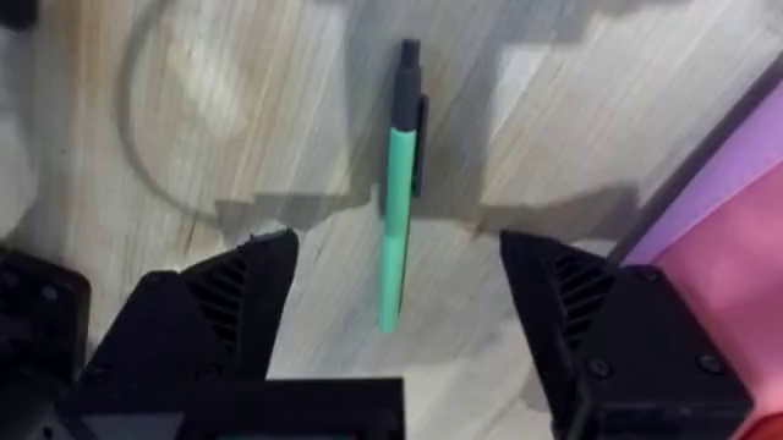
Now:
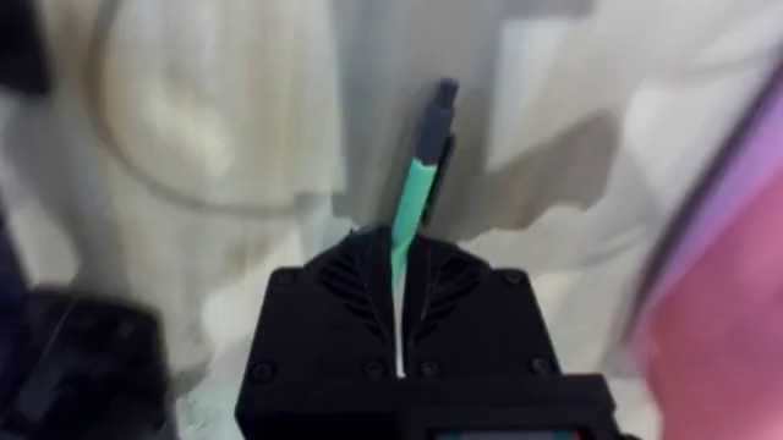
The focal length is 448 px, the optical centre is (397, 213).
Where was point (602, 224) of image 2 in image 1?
hidden
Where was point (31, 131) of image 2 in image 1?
[1, 64]
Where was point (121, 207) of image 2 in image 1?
[79, 160]
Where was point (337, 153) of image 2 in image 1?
[310, 146]
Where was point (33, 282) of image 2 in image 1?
out of view
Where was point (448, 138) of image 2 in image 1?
moved
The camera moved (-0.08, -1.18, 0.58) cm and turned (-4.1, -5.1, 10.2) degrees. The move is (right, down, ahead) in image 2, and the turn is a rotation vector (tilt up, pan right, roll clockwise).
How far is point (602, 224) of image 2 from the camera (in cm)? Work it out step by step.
Match in image 1: hidden, so can't triangulate
Depth ~ 19.5 cm
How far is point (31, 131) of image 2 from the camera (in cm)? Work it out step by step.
Match in image 1: (1, 64)
Lens distortion: small
Corrected for the turn = (1, 64) rotated by (4.1, 5.1, -10.2) degrees = (39, 106)
Disparity in y = 106 - 131 = -25 px
Pixels from centre = 106 - 213 = -107 px
Depth = (focal length * move down - pixels from centre * move ahead) / disparity = (448 * (-1.18) - (-107) * 0.58) / (-25) = (-528.64 - (-62.06)) / (-25) = -466.58 / (-25) = 18.7 cm
